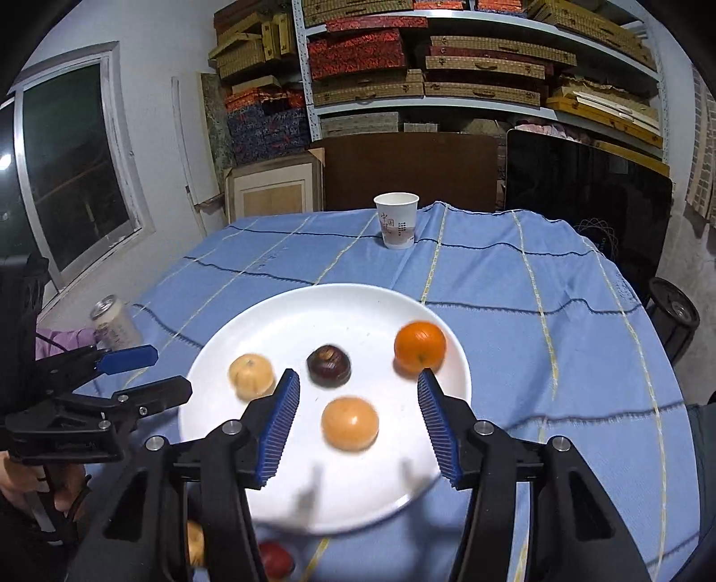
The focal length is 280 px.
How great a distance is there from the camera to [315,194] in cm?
127.2

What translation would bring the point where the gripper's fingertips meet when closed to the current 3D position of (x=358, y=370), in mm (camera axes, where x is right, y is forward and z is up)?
(-2, 127, -25)

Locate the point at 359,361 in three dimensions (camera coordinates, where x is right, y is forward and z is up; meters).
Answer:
(0.000, 0.264, -0.055)

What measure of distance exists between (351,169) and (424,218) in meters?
0.851

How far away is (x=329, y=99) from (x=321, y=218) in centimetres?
90.0

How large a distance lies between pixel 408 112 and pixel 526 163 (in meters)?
0.586

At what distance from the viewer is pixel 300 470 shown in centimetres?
18.2

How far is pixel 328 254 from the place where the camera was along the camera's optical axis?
0.467m

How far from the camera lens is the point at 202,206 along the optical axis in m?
1.343

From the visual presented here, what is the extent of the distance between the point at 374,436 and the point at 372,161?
4.098 feet

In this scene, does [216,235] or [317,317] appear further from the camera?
[216,235]

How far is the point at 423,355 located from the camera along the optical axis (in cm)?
22.4

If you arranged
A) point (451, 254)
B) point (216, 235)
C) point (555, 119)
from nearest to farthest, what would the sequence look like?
point (451, 254) < point (216, 235) < point (555, 119)

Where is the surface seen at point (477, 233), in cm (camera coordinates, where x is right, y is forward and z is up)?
(22.0, 46.9, 13.3)

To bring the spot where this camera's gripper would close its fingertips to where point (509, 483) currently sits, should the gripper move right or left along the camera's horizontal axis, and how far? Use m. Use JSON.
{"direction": "right", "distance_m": 0.037}

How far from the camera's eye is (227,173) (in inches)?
53.85

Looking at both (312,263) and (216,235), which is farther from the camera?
(216,235)

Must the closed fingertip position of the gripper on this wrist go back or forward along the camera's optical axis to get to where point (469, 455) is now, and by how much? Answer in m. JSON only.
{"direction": "back", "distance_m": 0.063}

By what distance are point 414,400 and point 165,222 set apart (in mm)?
1503

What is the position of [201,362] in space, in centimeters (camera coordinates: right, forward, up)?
(-16.0, 24.2, -5.8)

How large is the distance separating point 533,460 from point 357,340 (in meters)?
0.231

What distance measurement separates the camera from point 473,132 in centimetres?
101.3

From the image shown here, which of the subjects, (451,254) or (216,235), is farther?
(216,235)

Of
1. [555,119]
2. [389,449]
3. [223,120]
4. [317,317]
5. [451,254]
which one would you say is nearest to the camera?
[389,449]

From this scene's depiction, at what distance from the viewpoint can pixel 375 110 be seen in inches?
42.80

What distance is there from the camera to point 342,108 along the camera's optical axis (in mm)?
1070

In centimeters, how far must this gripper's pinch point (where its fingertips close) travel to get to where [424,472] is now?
8.5
